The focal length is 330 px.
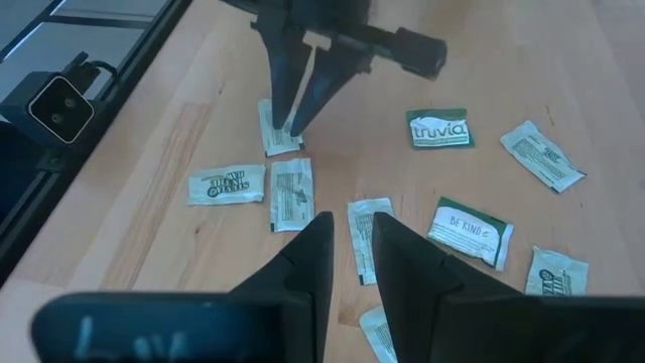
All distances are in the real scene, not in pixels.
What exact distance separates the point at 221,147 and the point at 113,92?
136 mm

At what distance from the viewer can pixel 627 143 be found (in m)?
0.266

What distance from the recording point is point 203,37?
1.220 ft

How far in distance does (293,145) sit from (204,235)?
0.101 metres

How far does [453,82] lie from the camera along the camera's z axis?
31.4 cm

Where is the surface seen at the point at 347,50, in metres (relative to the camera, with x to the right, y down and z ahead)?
(0.017, -0.086, 0.219)

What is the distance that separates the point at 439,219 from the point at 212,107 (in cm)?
22.5

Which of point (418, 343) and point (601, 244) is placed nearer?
point (418, 343)

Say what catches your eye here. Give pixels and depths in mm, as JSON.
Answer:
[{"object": "packet", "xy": [274, 140], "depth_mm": 283}]

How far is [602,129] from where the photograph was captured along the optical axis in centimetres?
27.5

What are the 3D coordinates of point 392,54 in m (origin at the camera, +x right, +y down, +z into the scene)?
(0.044, -0.077, 0.201)

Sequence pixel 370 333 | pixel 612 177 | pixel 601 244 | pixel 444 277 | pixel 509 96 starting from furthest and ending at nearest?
pixel 509 96 > pixel 612 177 > pixel 601 244 > pixel 370 333 > pixel 444 277

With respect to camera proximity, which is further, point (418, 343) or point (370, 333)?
point (370, 333)

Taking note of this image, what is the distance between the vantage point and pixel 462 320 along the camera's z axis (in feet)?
0.177

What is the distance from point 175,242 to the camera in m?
0.238

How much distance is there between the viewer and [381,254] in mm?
99

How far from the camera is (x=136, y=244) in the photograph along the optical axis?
23.9 cm

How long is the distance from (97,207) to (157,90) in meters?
0.133
